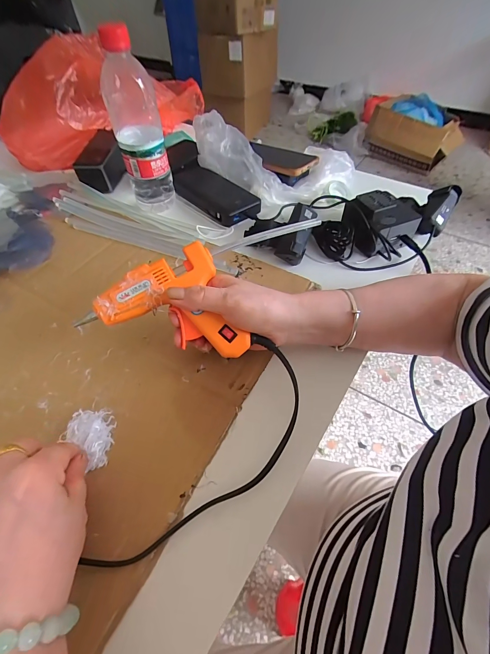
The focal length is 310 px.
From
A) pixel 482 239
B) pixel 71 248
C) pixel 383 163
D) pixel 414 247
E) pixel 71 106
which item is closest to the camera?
pixel 414 247

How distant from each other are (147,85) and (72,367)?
0.359m

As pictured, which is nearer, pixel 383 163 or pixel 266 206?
pixel 266 206

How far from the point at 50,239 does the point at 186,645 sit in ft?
1.614

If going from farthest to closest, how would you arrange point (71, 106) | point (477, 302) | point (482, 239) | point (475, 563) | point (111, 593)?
point (482, 239)
point (71, 106)
point (477, 302)
point (111, 593)
point (475, 563)

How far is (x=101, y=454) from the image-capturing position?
26.5 centimetres

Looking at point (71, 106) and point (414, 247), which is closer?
point (414, 247)

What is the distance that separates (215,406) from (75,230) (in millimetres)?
367

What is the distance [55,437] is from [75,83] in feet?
2.008

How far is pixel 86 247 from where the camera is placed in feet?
1.469

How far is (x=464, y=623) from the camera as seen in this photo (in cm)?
14.8

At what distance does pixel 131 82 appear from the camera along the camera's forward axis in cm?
37.7

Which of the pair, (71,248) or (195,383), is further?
(71,248)

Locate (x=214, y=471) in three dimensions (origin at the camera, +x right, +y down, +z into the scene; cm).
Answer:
(-2.7, 12.4, 26.5)

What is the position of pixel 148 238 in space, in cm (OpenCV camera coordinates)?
(-14.0, -12.8, 44.7)

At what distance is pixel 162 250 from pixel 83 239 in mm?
129

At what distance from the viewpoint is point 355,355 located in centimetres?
32.7

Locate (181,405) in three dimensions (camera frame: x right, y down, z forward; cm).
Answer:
(-6.1, 7.5, 29.8)

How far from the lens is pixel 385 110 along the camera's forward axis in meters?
2.250

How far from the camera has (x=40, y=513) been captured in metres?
0.181

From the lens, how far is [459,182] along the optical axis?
2.173 m

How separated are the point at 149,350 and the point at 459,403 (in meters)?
1.219

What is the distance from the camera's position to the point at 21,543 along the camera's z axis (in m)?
0.168
